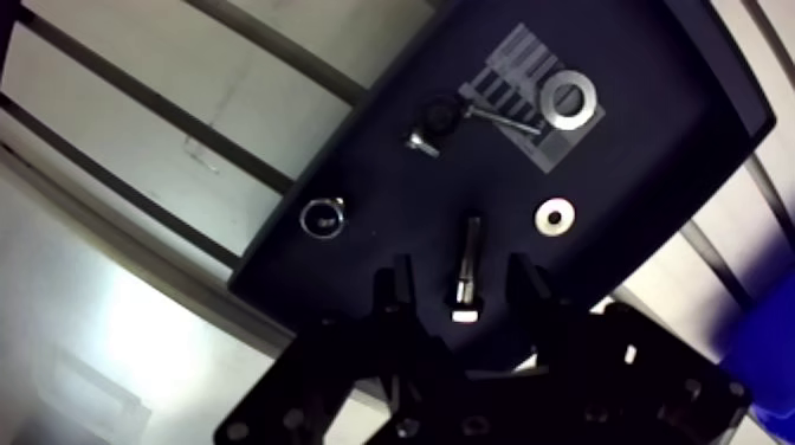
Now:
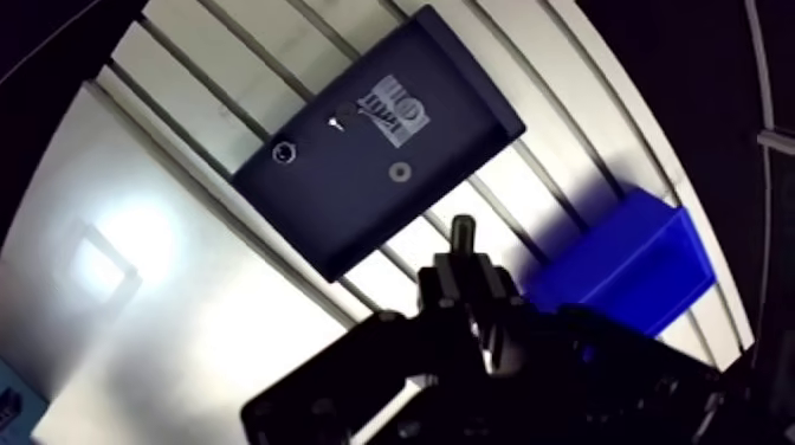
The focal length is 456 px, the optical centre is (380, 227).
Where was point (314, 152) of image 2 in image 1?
[382, 201]
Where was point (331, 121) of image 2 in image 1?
[412, 139]
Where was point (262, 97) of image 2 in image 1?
[258, 108]
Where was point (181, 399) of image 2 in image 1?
out of view
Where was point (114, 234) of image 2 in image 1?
[90, 356]
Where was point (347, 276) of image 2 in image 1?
hidden
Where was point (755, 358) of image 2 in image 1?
out of view
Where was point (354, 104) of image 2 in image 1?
[453, 98]
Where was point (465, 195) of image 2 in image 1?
hidden
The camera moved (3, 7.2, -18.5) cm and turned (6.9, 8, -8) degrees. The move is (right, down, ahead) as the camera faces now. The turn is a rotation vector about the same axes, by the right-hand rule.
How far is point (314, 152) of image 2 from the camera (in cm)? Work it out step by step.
Match in image 1: (382, 201)
Lens distortion: small
Without the rotation = (382, 201) rotated by (-6.9, -8, 8) degrees = (318, 252)
Disparity in y = 252 - 152 = 100 px
Pixels from centre = 252 - 227 = 25 px
Depth = (focal length * move down - pixels from centre * move ahead) / disparity = (456 * 7.2 - 25 * (-18.5)) / 100 = (3283.2 - (-462.5)) / 100 = 3745.7 / 100 = 37.5 cm
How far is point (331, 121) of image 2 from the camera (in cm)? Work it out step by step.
Match in image 1: (412, 139)
Lens distortion: small
Without the rotation = (412, 139) rotated by (-6.9, -8, 8) degrees = (356, 196)
Disparity in y = 196 - 121 = 75 px
Pixels from centre = 196 - 227 = -31 px
Depth = (focal length * move down - pixels from centre * move ahead) / disparity = (456 * 7.2 - (-31) * (-18.5)) / 75 = (3283.2 - 573.5) / 75 = 2709.7 / 75 = 36.1 cm
